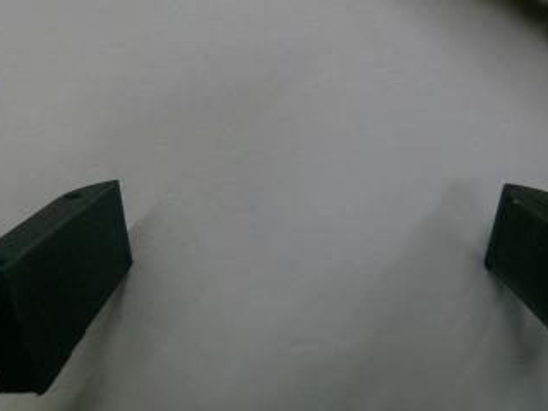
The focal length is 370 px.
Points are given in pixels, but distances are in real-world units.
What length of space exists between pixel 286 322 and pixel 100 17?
12.3 centimetres

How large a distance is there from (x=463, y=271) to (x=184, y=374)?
2.92 inches

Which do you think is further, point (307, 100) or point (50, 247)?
point (307, 100)

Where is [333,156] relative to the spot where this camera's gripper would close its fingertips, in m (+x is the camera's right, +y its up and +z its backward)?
(0.010, 0.010, -0.002)

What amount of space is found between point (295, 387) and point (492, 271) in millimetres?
59

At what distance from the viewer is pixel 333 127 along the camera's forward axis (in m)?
0.11

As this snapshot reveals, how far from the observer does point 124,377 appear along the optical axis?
0.282ft

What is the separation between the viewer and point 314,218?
0.334ft

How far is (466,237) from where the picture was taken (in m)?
0.10

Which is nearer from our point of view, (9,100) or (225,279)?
(225,279)

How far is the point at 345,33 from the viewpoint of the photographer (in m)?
0.13

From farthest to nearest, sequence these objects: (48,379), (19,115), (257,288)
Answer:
1. (19,115)
2. (257,288)
3. (48,379)

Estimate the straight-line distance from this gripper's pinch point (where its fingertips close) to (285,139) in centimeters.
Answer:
1.7

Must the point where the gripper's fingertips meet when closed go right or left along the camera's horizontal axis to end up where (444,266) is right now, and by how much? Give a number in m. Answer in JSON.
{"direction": "right", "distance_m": 0.037}

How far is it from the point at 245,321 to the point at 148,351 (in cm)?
2.4

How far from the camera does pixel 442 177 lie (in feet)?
0.35

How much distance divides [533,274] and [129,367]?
0.09m

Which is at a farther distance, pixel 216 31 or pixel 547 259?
pixel 216 31

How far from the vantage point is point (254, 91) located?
120 millimetres

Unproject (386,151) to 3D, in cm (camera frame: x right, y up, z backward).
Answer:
(3.4, 1.6, -11.1)

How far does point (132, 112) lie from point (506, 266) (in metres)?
0.11

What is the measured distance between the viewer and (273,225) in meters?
0.10

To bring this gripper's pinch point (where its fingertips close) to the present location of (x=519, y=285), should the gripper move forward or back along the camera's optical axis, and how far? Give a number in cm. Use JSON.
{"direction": "back", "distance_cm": 3.2}

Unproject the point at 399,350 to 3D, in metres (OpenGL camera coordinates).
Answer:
(0.030, -0.035, -0.088)

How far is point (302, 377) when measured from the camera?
0.09 meters

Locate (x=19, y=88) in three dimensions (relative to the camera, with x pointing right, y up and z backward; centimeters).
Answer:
(-8.1, 3.8, -12.0)

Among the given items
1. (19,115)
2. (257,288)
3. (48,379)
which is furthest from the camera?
(19,115)
